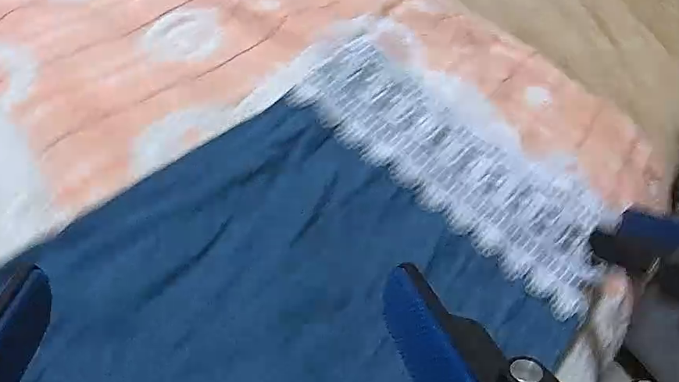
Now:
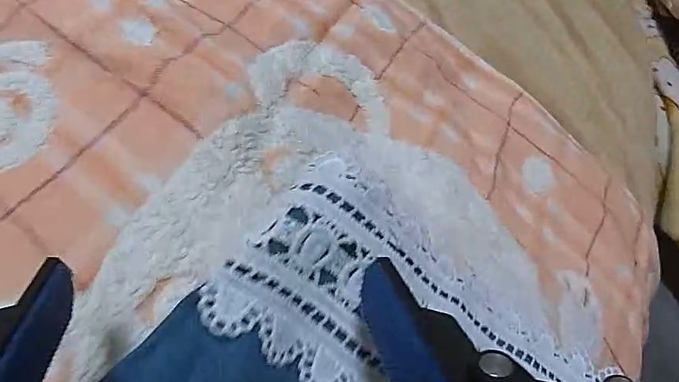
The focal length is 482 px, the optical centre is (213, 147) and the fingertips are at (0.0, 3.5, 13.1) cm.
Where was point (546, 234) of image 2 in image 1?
[539, 129]
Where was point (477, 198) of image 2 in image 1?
[481, 98]
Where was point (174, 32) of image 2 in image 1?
[292, 5]
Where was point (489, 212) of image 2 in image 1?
[489, 105]
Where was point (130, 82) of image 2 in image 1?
[265, 26]
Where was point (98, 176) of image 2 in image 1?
[248, 64]
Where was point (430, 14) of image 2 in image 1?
[473, 7]
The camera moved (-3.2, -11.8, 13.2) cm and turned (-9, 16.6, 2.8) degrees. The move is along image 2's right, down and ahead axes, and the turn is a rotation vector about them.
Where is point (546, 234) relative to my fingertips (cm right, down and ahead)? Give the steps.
Same point in image 1: (539, 129)
Lens distortion: too large to triangulate
Depth ≈ 20.0 cm
Right of the camera ≈ 16.9 cm
Down from the camera ≈ 4.5 cm
From the fingertips = (right, down, depth) - fingertips = (16.9, 4.5, 20.0) - (0.0, 3.5, 13.1) = (16.9, 1.0, 6.9) cm
Between the fingers? no
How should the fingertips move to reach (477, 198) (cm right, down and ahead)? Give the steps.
Same point in image 1: (481, 98)
Lens distortion: too large to triangulate
Depth ≈ 20.6 cm
Right of the camera ≈ 12.7 cm
Down from the camera ≈ 2.4 cm
From the fingertips = (right, down, depth) - fingertips = (12.7, 2.4, 20.6) - (0.0, 3.5, 13.1) = (12.7, -1.1, 7.5) cm
Between the fingers? no
